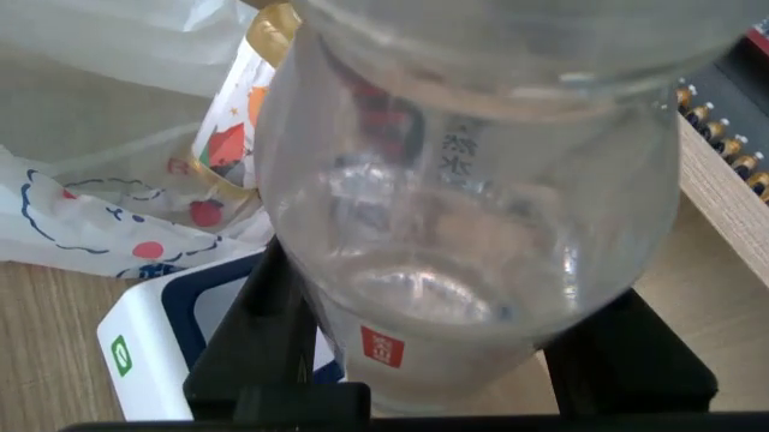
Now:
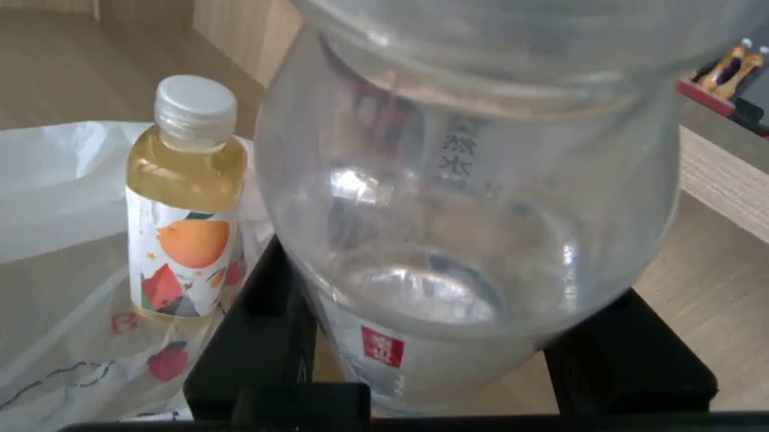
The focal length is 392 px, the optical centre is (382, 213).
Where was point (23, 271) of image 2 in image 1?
[109, 90]
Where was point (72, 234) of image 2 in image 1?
[157, 78]
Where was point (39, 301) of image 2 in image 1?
[113, 119]
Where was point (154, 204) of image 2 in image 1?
[259, 64]
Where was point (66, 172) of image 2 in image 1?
[176, 21]
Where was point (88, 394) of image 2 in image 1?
[133, 207]
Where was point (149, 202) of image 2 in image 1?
[256, 61]
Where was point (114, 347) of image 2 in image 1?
[162, 182]
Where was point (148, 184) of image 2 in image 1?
[262, 45]
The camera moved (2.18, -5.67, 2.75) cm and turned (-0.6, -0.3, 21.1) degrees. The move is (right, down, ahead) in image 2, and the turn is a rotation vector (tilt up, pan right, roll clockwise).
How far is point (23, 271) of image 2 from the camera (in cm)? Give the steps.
Match in image 1: (109, 90)
Lens distortion: small
Corrected for the turn = (109, 90) rotated by (0.6, 0.3, -21.1) degrees = (85, 192)
Disparity in y = 192 - 271 = -79 px
Pixels from centre = 192 - 213 = -21 px
Depth = (focal length · move down - pixels from centre · move ahead) / disparity = (392 · (-5.67) - (-21) · 2.75) / (-79) = (-2222.64 - (-57.75)) / (-79) = -2164.89 / (-79) = 27.4 cm
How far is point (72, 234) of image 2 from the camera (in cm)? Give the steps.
Match in image 1: (157, 78)
Lens distortion: small
Corrected for the turn = (157, 78) rotated by (0.6, 0.3, -21.1) degrees = (125, 164)
Disparity in y = 164 - 234 = -70 px
Pixels from centre = 164 - 213 = -49 px
Depth = (focal length · move down - pixels from centre · move ahead) / disparity = (392 · (-5.67) - (-49) · 2.75) / (-70) = (-2222.64 - (-134.75)) / (-70) = -2087.89 / (-70) = 29.8 cm
